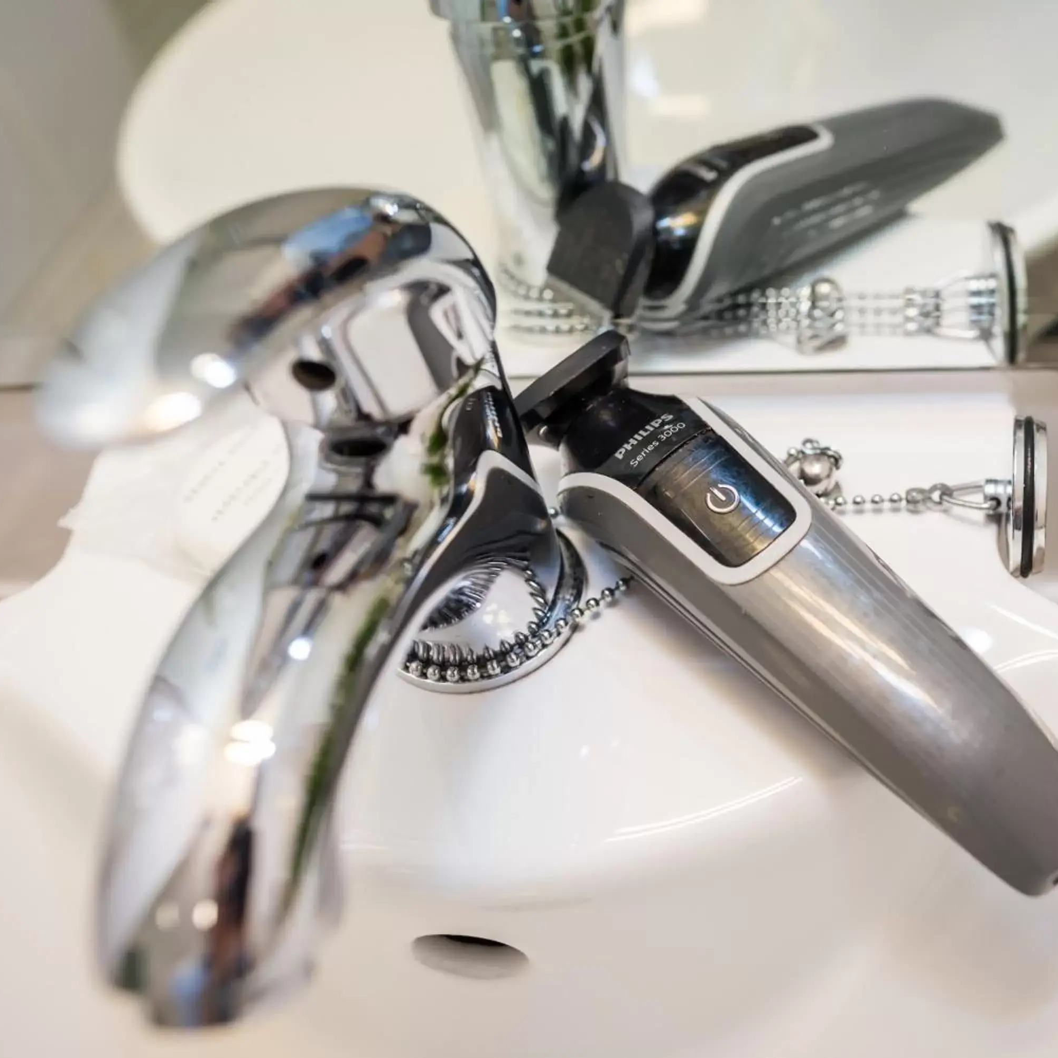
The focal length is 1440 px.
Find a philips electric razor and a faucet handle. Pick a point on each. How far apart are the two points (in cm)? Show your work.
Philips electric razor: at (810, 613), depth ≈ 32.0 cm
Faucet handle: at (279, 321), depth ≈ 25.1 cm
Difference in the image plane ≈ 11.1 cm
Depth difference = 32.0 − 25.1 = 6.9 cm
Total distance = √(difference in the image plane² + depth difference²) = √(11.1² + 6.9²) = 13.1 cm
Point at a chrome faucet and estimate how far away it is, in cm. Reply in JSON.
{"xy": [312, 564], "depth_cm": 27.9}
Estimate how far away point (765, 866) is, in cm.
34.9
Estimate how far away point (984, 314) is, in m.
0.43
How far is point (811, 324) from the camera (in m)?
0.42
